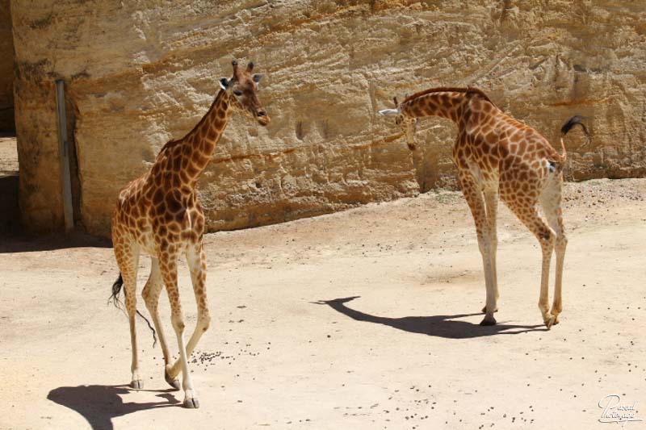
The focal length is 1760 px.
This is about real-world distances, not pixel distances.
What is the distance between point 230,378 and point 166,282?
1611 mm

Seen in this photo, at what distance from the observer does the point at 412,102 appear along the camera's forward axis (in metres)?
19.6

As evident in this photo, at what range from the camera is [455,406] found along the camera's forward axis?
43.2ft

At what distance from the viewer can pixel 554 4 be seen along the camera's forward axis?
27.0m

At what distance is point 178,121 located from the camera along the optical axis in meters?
25.1

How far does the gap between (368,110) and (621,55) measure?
166 inches

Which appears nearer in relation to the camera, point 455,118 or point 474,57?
point 455,118

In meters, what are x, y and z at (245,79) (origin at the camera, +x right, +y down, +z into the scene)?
(-0.60, -1.05, 13.66)

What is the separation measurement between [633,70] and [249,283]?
9228mm

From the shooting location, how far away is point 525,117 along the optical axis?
26.9 metres

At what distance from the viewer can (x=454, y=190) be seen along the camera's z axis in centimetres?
2699

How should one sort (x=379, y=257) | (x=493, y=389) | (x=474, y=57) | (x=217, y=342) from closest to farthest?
1. (x=493, y=389)
2. (x=217, y=342)
3. (x=379, y=257)
4. (x=474, y=57)

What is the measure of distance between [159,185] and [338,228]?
1116 cm

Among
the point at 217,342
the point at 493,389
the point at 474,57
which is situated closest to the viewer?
the point at 493,389

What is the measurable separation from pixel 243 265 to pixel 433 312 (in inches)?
204

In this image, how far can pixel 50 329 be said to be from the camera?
713 inches

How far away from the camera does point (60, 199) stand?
25625 millimetres

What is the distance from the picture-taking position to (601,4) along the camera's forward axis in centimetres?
2719

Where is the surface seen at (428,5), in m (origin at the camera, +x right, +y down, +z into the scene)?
(1.58, -3.14, 26.39)

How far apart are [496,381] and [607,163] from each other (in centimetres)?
1407

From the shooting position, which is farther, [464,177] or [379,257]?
[379,257]

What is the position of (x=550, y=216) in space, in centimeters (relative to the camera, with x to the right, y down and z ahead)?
(218, 2, 1691)
